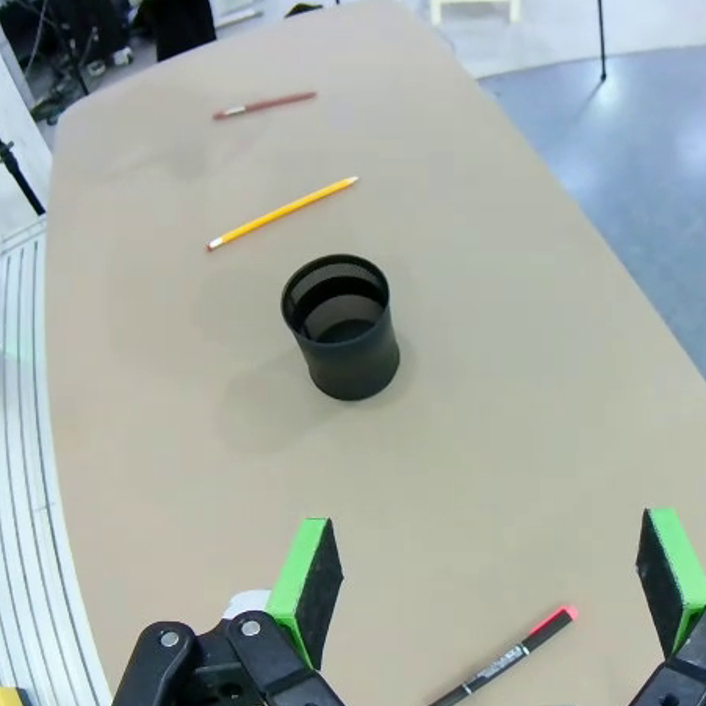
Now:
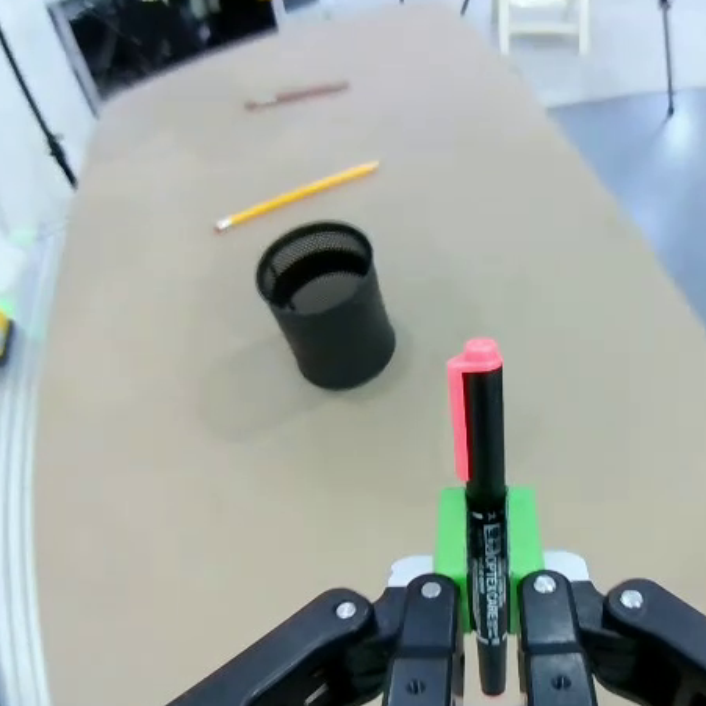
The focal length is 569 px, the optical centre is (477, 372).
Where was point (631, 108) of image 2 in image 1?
[564, 76]
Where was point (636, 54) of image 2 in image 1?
[567, 20]
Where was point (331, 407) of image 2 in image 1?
[347, 417]
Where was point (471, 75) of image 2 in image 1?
[434, 81]
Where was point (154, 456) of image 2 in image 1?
[186, 476]
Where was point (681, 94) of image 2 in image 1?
[613, 61]
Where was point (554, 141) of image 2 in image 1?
[519, 149]
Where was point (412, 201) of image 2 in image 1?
[394, 214]
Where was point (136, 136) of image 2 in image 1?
[104, 150]
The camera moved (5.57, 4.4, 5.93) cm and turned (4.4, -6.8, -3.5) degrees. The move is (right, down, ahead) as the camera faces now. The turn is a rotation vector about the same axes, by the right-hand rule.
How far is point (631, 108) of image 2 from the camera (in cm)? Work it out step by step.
Match in image 1: (564, 76)
Lens distortion: too large to triangulate
Depth ≈ 219.2 cm
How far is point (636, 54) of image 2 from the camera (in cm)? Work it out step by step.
Match in image 1: (567, 20)
Lens distortion: too large to triangulate
Depth ≈ 243.5 cm
